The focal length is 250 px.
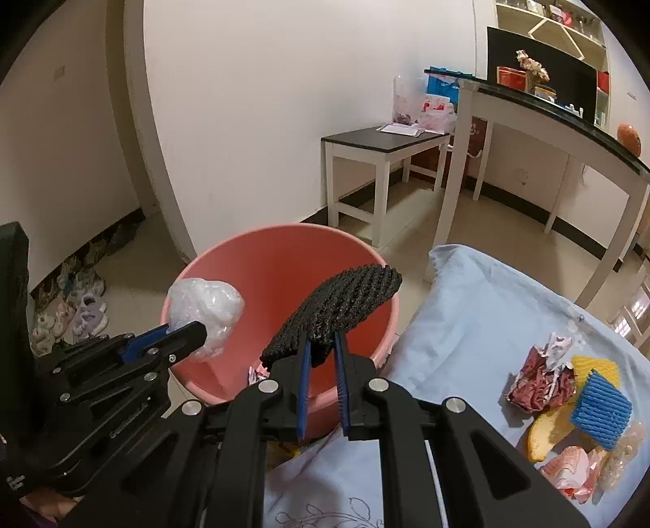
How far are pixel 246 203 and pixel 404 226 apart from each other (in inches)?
31.33

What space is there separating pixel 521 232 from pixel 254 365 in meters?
1.64

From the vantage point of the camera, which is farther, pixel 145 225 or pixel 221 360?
pixel 145 225

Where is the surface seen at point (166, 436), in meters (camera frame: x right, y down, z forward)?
(-0.046, 0.047, 0.051)

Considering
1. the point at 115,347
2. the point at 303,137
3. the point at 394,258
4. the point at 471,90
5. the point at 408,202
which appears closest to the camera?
the point at 115,347

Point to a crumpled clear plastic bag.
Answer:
(207, 305)

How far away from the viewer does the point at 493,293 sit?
0.24m

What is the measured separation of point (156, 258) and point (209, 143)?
823 mm

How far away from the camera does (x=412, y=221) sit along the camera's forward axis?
1253 millimetres

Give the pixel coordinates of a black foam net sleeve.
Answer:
(341,305)

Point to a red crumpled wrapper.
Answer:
(540, 378)

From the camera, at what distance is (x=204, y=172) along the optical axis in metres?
0.64

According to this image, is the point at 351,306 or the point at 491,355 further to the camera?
the point at 491,355

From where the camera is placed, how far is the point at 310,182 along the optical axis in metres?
1.01

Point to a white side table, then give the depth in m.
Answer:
(382, 150), 0.801 m

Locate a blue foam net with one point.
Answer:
(601, 410)

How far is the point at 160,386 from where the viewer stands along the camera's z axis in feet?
0.28

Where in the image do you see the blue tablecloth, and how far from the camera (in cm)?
(467,325), 21.3 cm

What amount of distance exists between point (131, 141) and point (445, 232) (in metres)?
1.90

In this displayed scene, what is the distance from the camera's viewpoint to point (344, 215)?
4.188 ft

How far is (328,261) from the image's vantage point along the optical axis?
29.1 cm

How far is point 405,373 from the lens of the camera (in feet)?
0.60

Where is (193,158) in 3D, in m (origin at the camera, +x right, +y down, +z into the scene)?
(-0.367, -0.332, 0.585)
